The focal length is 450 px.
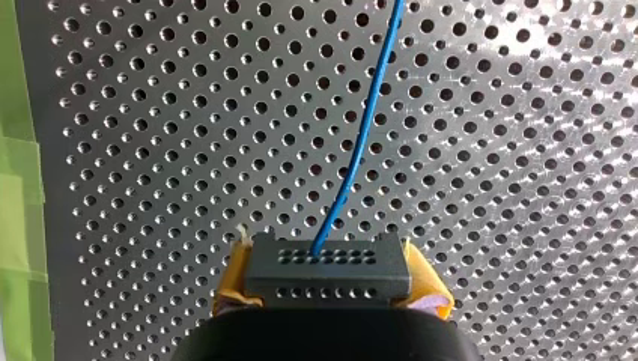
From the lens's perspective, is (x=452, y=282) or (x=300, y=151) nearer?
(x=300, y=151)

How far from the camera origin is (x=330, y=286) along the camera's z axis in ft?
0.358

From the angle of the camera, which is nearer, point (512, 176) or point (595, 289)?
point (512, 176)

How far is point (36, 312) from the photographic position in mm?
368

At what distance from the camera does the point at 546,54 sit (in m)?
0.286

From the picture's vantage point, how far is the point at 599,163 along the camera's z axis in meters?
0.312

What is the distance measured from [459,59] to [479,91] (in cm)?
2.5

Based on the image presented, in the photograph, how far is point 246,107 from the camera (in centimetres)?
30.1

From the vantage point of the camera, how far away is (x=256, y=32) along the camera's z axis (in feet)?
0.931

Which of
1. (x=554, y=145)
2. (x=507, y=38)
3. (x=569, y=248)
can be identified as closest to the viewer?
(x=507, y=38)

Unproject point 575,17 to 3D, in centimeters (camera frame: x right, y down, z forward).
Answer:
(15.5, -10.7, 27.7)

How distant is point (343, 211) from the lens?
329 mm

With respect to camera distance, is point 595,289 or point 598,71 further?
point 595,289

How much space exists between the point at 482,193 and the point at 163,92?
22.9cm

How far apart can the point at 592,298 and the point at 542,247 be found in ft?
0.212

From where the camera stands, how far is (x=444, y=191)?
322 millimetres

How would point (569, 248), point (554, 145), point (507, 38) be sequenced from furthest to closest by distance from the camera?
point (569, 248), point (554, 145), point (507, 38)

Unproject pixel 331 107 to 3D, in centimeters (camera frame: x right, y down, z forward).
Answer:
(0.7, -5.7, 30.0)

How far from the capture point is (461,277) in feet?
1.141

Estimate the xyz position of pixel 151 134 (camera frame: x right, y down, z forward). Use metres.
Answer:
(-0.116, -0.040, 0.310)

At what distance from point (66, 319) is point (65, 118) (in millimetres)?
170

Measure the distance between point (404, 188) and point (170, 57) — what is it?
0.179 metres

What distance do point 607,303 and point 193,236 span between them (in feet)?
1.061
